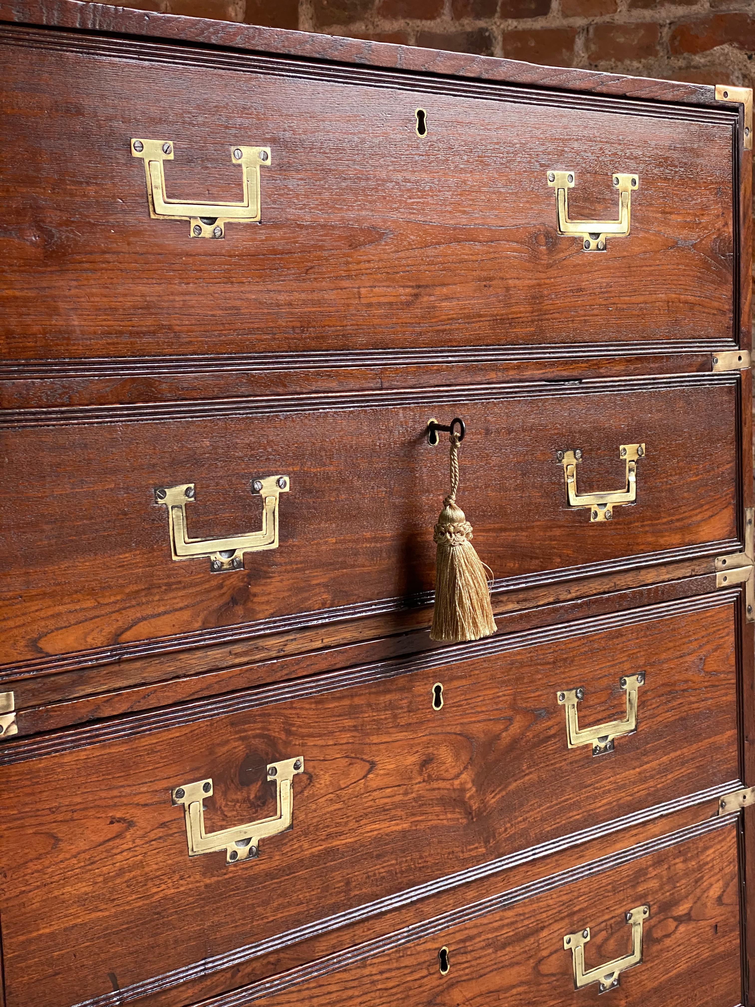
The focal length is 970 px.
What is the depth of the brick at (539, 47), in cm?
187.1
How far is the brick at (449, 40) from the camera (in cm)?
186.1
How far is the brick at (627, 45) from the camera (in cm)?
185.7
